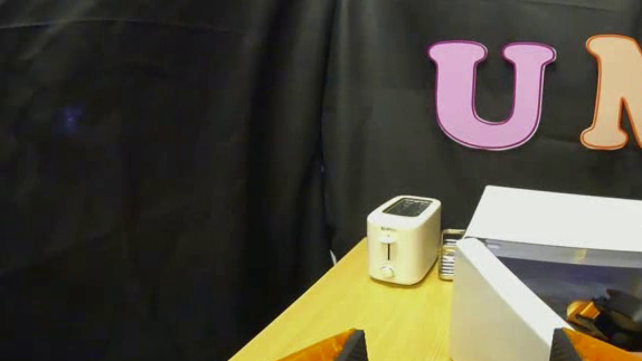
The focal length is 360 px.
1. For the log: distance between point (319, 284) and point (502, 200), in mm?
418 mm
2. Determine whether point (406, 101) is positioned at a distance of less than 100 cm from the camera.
yes
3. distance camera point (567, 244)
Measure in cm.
34.8 cm
